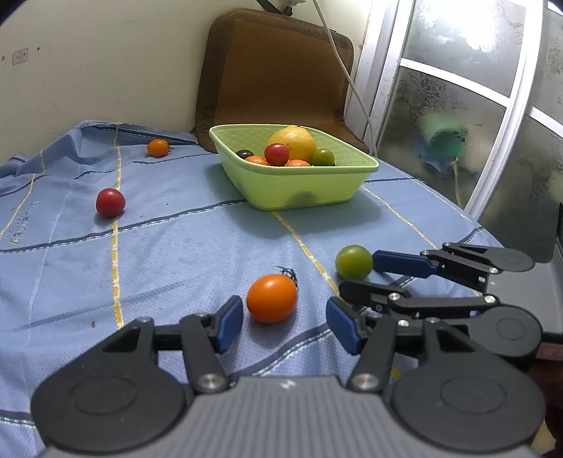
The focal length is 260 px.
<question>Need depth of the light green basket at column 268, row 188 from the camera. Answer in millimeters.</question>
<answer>234 millimeters</answer>
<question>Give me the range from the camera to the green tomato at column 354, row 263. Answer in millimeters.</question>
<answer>192 millimeters</answer>
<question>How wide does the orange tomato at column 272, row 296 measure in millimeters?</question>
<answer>30 millimeters</answer>
